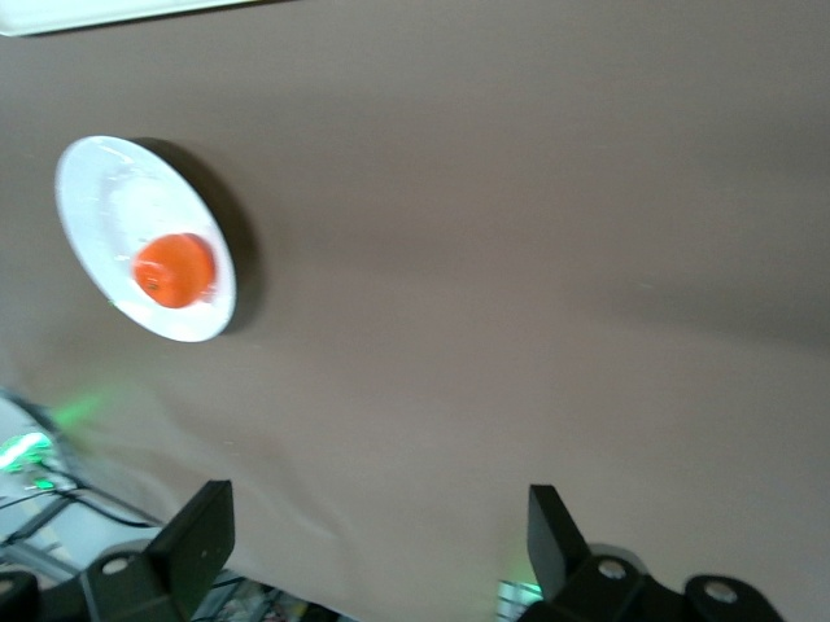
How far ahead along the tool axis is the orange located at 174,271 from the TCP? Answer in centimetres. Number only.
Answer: 33.0
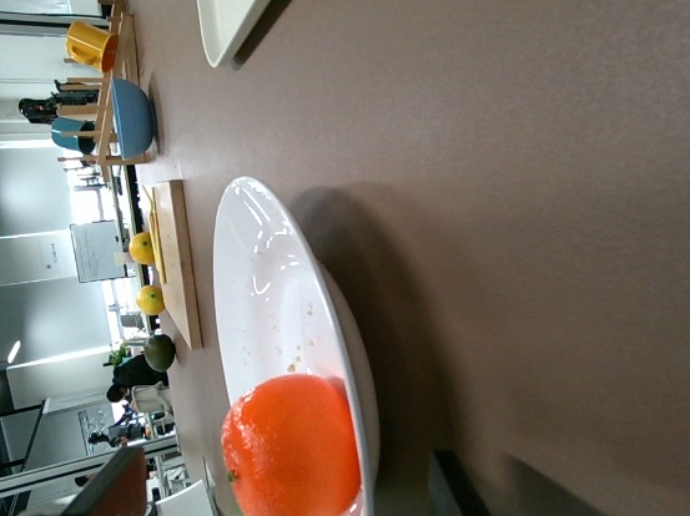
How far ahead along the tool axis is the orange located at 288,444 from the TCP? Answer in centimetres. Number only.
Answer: 3.8
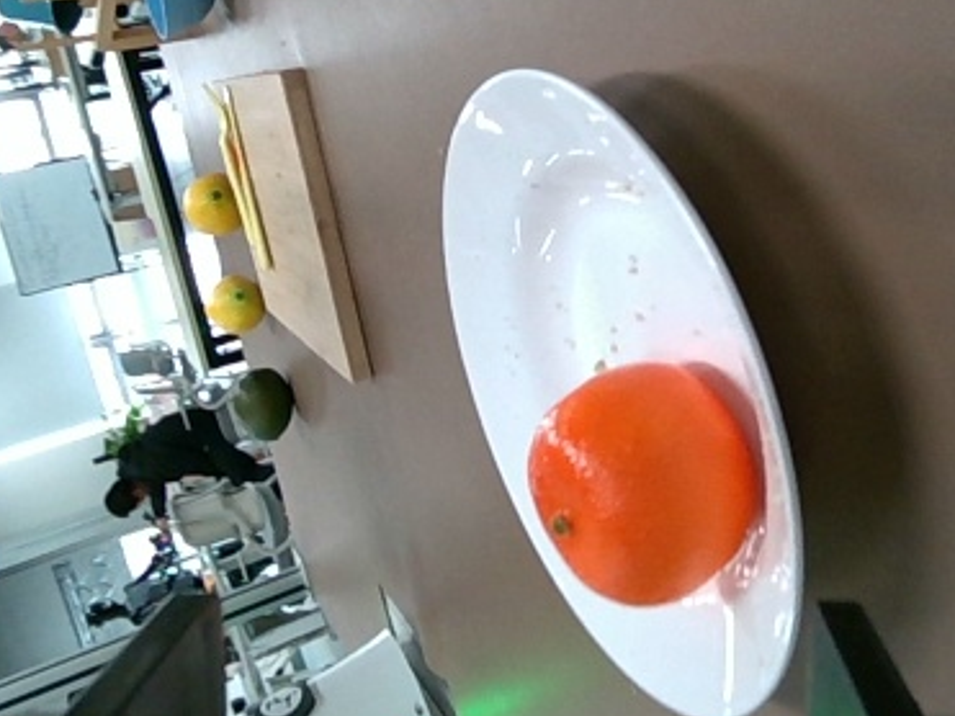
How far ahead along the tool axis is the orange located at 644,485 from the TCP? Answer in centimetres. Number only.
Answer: 11.8
